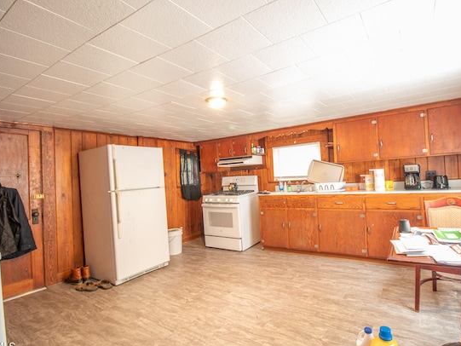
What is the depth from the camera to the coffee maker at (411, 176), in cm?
338.9
